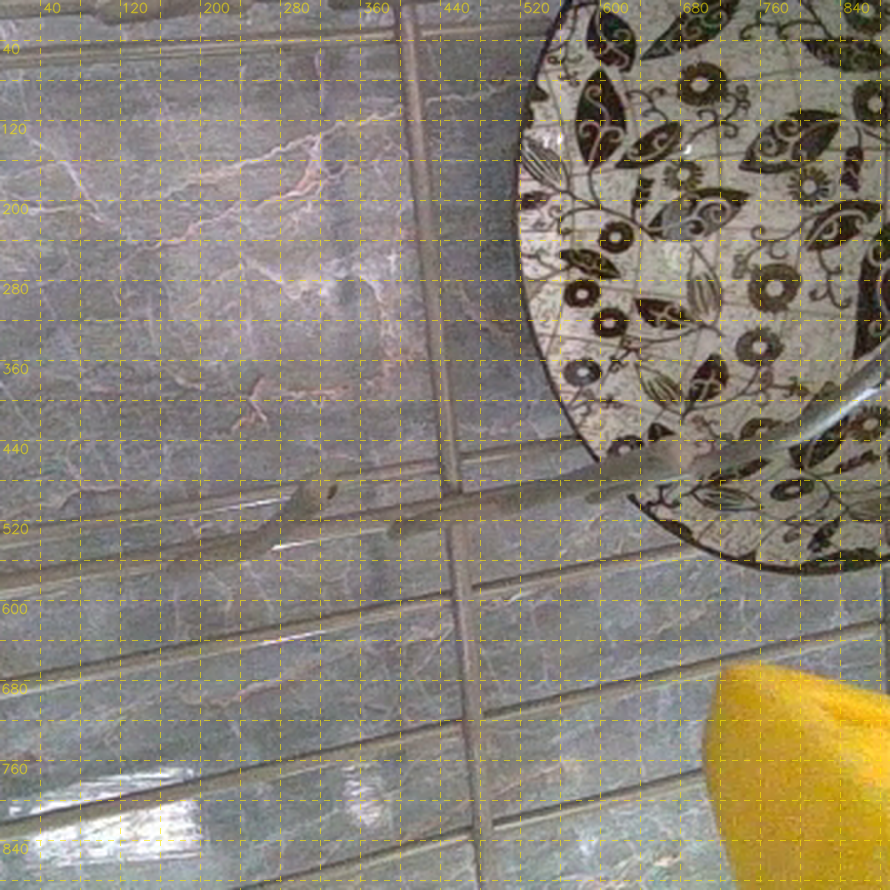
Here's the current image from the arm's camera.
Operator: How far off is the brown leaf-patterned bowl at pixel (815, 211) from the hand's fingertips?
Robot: approximately 15.8 centimeters
